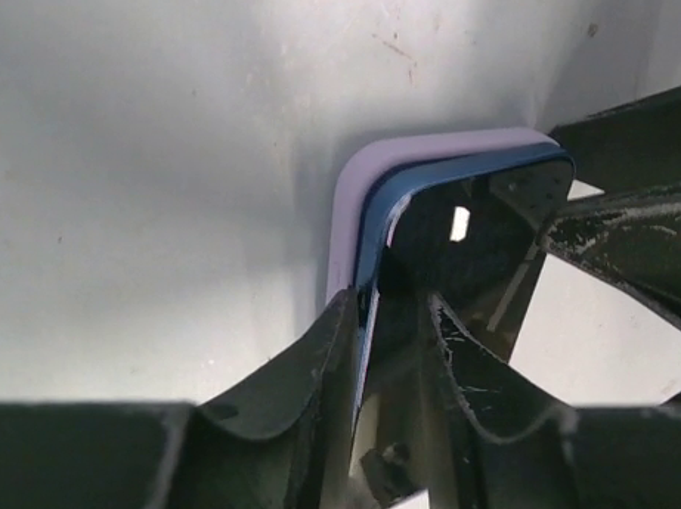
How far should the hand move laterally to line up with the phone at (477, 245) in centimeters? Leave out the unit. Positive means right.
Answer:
2.5
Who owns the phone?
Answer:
Can't tell from the photo
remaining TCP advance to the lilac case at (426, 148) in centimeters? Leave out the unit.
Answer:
3.0
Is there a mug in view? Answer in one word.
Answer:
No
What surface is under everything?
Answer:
A scuffed white surface
